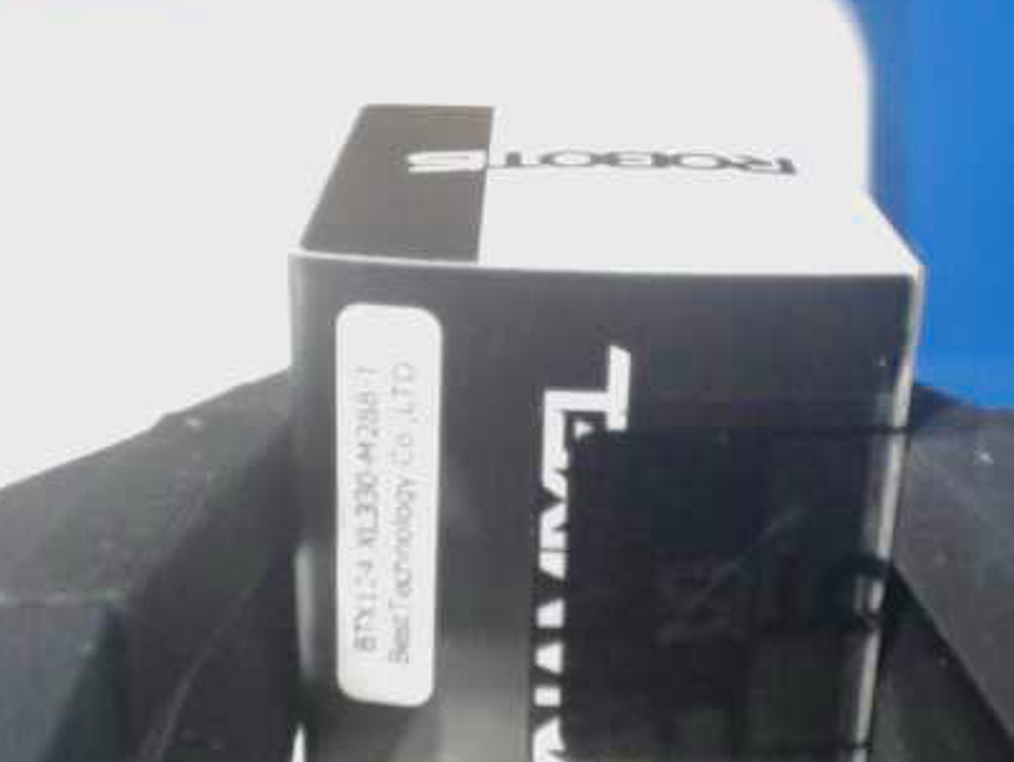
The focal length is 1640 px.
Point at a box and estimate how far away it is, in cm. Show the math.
Pixel: (606, 359)
Edges: (303, 488), (894, 488)
Size in pixels = 894 - 303 = 591 px
Physical size: about 4.5 cm
Depth = focal length * physical size / size in pixels = 1640 * 4.5 / 591 = 12.5 cm
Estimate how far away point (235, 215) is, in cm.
33.8
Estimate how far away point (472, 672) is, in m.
0.129
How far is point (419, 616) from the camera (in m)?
0.128
